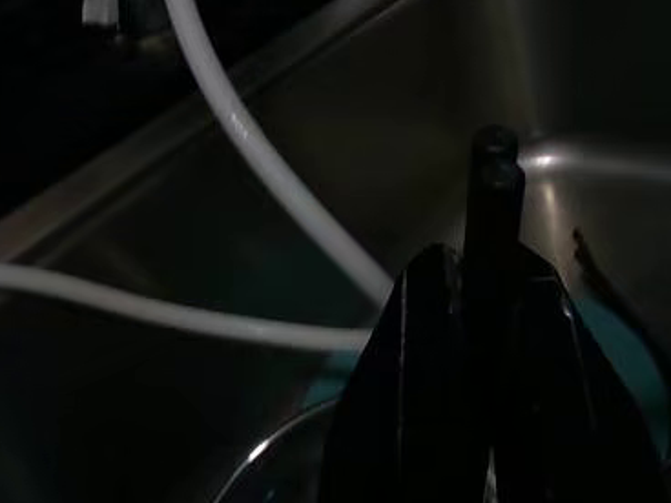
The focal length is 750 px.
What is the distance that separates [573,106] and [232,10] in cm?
27.1

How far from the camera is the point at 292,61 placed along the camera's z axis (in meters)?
0.466

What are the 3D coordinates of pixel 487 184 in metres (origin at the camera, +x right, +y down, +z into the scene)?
(0.016, -0.007, 0.076)

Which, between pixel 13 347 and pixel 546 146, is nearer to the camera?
pixel 13 347

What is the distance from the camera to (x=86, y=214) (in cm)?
38.9

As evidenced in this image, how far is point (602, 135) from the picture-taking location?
567mm

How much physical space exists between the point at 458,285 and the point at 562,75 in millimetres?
511

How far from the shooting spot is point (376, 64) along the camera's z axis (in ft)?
1.627

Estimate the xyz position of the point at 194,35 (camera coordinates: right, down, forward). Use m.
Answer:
(-0.055, -0.085, 0.291)

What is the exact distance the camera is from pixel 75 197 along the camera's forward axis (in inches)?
15.43

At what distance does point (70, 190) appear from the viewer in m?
0.392

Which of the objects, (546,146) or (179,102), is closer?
(179,102)

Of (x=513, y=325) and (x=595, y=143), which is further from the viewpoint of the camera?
(x=595, y=143)

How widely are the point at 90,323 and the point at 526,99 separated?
0.362m

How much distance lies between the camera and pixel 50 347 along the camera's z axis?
0.373 meters

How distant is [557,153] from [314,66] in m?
0.231

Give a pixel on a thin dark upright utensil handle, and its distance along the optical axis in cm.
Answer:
(489, 201), 7.7 cm

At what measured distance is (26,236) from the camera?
1.233 feet
